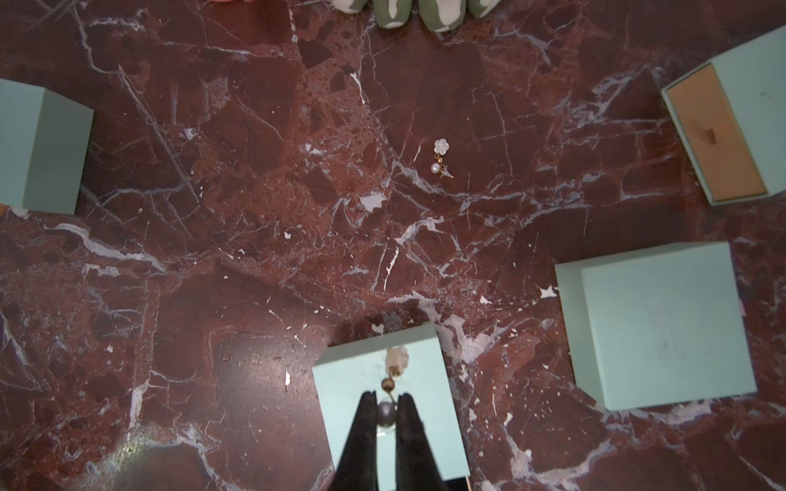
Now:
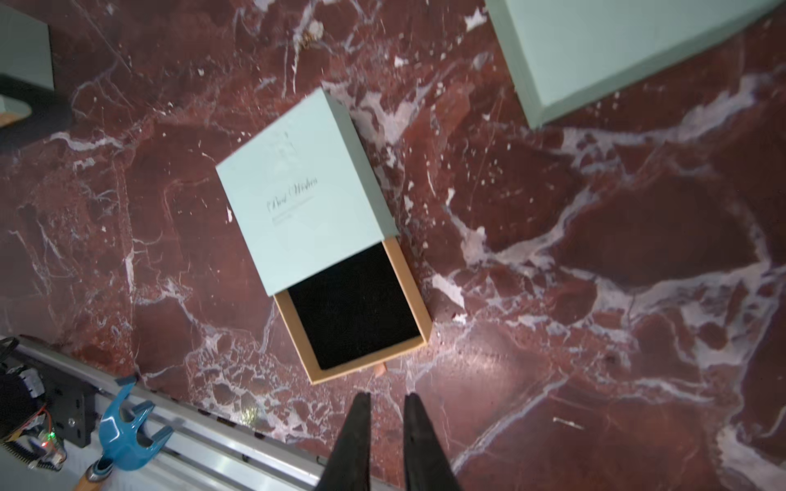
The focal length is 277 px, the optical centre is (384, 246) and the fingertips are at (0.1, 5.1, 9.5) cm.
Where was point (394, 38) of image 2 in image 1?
[483, 280]
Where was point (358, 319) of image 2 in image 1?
out of view
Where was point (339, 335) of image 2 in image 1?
out of view
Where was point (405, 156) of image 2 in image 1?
[476, 376]
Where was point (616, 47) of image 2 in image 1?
[656, 387]
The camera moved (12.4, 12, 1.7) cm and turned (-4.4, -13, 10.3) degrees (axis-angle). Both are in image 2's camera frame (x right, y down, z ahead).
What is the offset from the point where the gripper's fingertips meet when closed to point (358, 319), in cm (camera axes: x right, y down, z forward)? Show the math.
In image 1: out of view, so can't triangulate
Depth ≈ 18.8 cm
Right of the camera ≈ -1.8 cm
Down from the camera ≈ 4.6 cm
Offset = (right, down, depth) − fingertips = (-1.8, 4.6, 18.8) − (0.1, 5.1, 9.5) = (-1.9, -0.5, 9.3) cm
Between the fingers? no
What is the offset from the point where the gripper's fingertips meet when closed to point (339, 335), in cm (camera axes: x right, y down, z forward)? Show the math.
In image 1: out of view, so can't triangulate
Depth ≈ 19.3 cm
Right of the camera ≈ -3.1 cm
Down from the camera ≈ 5.8 cm
Offset = (right, down, depth) − fingertips = (-3.1, 5.8, 19.3) − (0.1, 5.1, 9.5) = (-3.2, 0.7, 9.8) cm
Between the fingers? no
